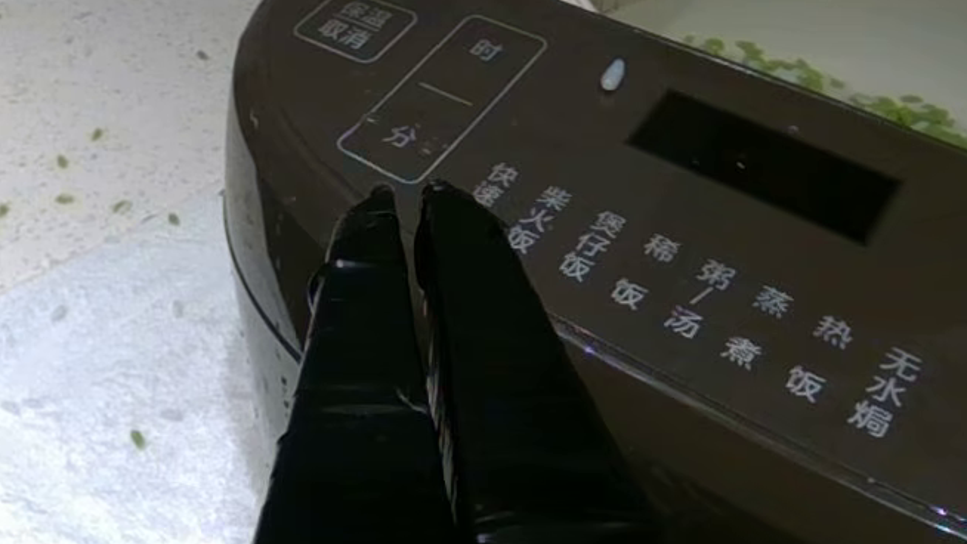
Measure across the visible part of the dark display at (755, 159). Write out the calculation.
Physical size ≈ 4.3 cm
Opposite edges: (646, 114), (885, 214)
Size in pixels = sqrt((885 - 646)^2 + (214 - 114)^2) = 259 px
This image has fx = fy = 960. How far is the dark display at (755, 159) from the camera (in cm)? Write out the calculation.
Depth = focal length * physical size / size in pixels = 960 * 4.3 / 259 = 15.9 cm
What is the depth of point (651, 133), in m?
0.17
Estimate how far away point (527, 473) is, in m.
0.08
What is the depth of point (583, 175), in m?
0.17
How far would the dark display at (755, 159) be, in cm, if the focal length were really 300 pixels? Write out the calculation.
Depth = focal length * physical size / size in pixels = 300 * 4.3 / 259 = 5.0 cm
